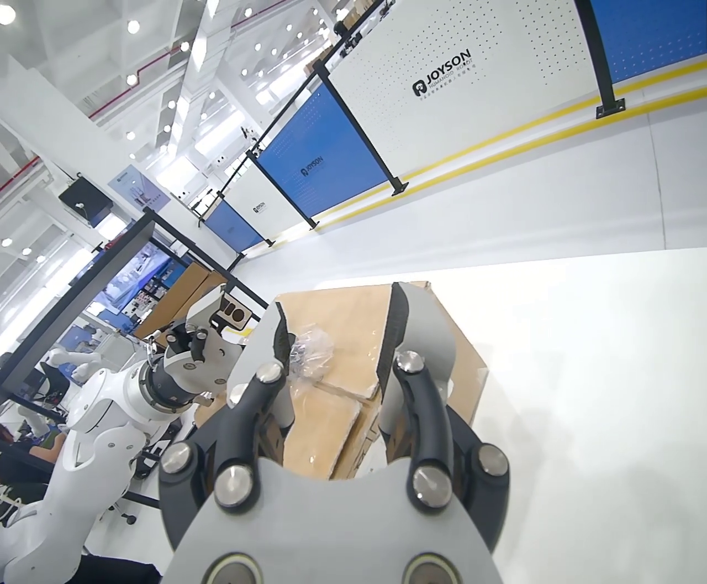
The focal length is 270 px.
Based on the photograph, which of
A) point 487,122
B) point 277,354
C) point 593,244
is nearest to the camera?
point 277,354

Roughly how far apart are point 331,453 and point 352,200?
3101mm

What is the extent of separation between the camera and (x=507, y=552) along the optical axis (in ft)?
0.71

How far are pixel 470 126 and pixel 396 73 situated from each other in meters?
0.64

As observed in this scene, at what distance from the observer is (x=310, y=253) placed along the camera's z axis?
286.5 cm

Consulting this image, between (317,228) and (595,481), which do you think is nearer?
(595,481)

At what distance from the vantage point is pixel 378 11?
1.54 metres

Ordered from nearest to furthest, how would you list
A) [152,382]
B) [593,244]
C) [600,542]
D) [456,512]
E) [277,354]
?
[456,512], [277,354], [600,542], [152,382], [593,244]

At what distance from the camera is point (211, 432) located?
7.4 cm

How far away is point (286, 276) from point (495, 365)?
9.011 ft

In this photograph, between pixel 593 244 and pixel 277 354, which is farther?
pixel 593 244

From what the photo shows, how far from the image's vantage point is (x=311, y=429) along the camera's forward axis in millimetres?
227

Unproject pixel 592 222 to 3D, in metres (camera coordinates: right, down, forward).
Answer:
(1.020, -0.297, 1.014)

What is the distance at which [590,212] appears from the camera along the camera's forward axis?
3.440 ft

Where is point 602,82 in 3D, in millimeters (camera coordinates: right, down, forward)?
(1442, -1182, 1270)

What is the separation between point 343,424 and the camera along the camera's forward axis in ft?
0.68

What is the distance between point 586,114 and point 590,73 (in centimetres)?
21.4

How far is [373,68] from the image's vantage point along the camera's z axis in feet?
5.83

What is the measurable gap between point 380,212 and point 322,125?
3.042 feet

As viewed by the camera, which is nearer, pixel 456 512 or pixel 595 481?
pixel 456 512

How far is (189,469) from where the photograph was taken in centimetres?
6.4

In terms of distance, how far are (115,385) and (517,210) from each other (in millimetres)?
1646

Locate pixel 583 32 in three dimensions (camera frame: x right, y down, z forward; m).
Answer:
(1.242, -1.353, 1.149)
